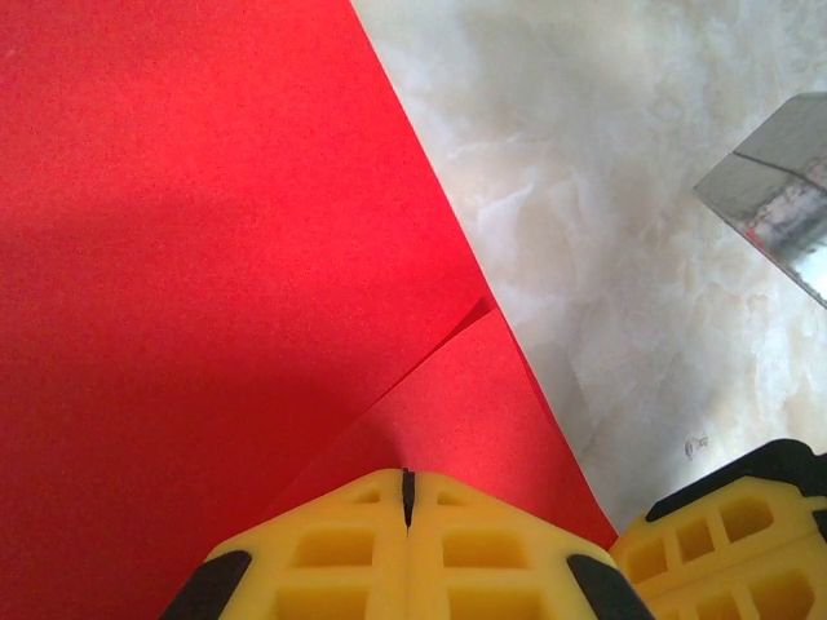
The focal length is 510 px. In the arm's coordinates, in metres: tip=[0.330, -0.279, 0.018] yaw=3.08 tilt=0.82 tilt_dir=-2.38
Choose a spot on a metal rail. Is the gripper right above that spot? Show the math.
Metal rail: pixel (775, 194)
Going straight down, the gripper lands at: (394, 494)
Gap right in the image ≈ 0.020 m
Gap up in the image ≈ 0.047 m
Image right, in the arm's axes = (cos(yaw), sin(yaw)) = (cos(3.08), sin(3.08)) = (-0.998, 0.062)
Image up, in the arm's axes = (-sin(yaw), cos(yaw)) = (-0.062, -0.998)
Move = gap right × image right + gap up × image up = 0.020 × (-0.998, 0.062) + 0.047 × (-0.062, -0.998) = (-0.023, -0.046) m
Target = tip + move = (0.330, -0.279) + (-0.023, -0.046) = (0.307, -0.325) m
Distance to move = √((-0.023)² + (-0.046)²) = 0.051 m
Lined up (within 0.02 m)? 0.051 ≥ 0.02, so no
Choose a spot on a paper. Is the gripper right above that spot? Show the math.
Paper: pixel (194, 258)
Going straight down, the gripper lands at: (394, 494)
Gap right in the image ≈ -0.039 m
Gap up in the image ≈ 0.041 m
Image right, in the arm's axes = (cos(yaw), sin(yaw)) = (cos(3.08), sin(3.08)) = (-0.998, 0.062)
Image up, in the arm's axes = (-sin(yaw), cos(yaw)) = (-0.062, -0.998)
Move = gap right × image right + gap up × image up = -0.039 × (-0.998, 0.062) + 0.041 × (-0.062, -0.998) = (0.036, -0.043) m
Target = tip + move = (0.330, -0.279) + (0.036, -0.043) = (0.366, -0.322) m
Distance to move = √(0.036² + (-0.043)²) = 0.056 m
Lined up (within 0.02 m)? 0.056 ≥ 0.02, so no
